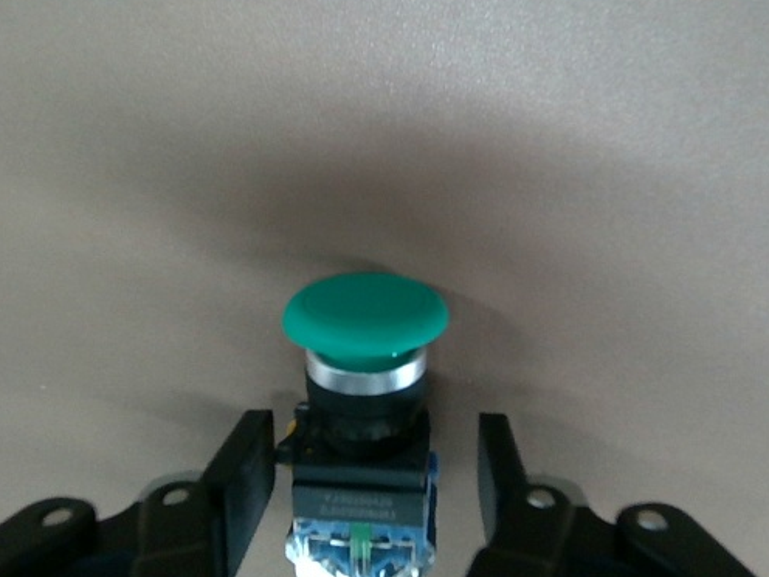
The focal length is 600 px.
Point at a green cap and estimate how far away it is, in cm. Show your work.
Position in the image: (365, 318)
Edge pixels: (282, 322), (447, 322)
Size in the image = 447 - 282 = 165 px
Real size ≈ 3.6 cm
Depth = focal length · real size / size in the image = 600 · 3.6 / 165 = 13.1 cm
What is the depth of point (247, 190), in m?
0.15
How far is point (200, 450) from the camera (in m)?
0.17
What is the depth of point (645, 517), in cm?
10.6
